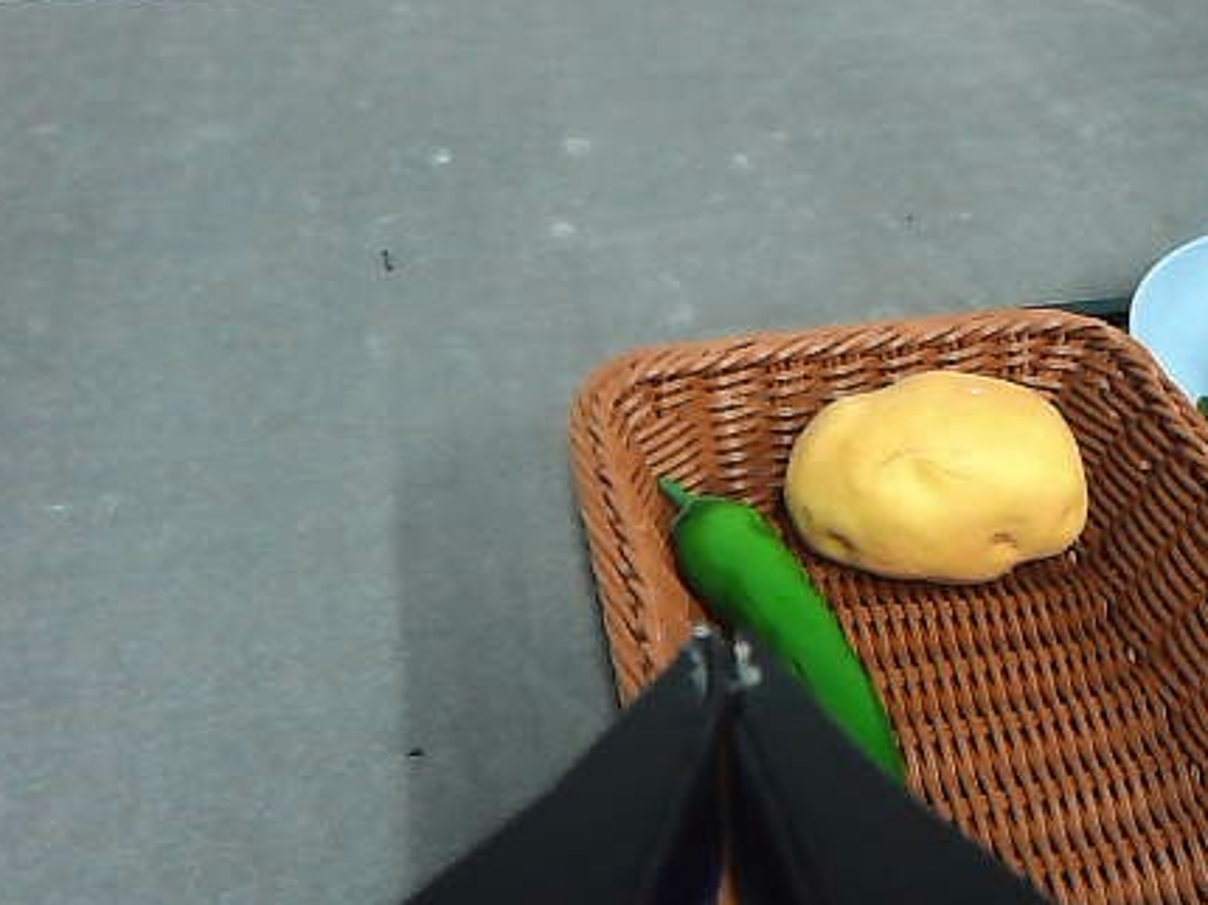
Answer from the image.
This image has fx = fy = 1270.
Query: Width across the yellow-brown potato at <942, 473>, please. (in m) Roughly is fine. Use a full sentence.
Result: Side to side, the width of the yellow-brown potato at <942, 473> is about 0.06 m.
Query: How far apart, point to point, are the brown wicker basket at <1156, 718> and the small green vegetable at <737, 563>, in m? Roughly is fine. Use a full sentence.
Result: The Euclidean distance from the brown wicker basket at <1156, 718> to the small green vegetable at <737, 563> measures 0.13 m.
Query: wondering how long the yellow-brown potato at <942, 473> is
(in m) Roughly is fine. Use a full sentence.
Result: Based on the photo, the length of the yellow-brown potato at <942, 473> is estimated at 0.09 m.
